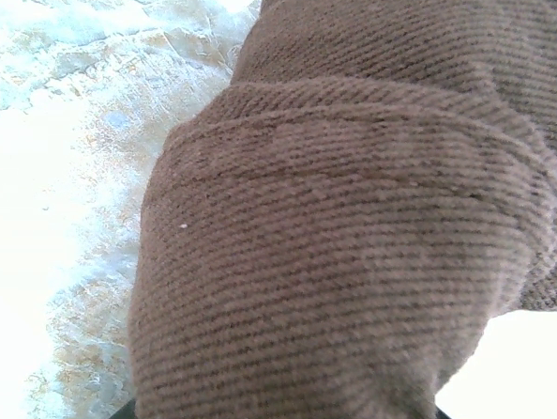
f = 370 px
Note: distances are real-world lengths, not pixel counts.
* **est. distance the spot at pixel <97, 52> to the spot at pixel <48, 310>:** 3.2 in
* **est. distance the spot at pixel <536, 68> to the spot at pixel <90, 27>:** 4.0 in
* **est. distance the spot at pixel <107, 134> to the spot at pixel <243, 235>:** 2.9 in
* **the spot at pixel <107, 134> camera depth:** 4.2 in
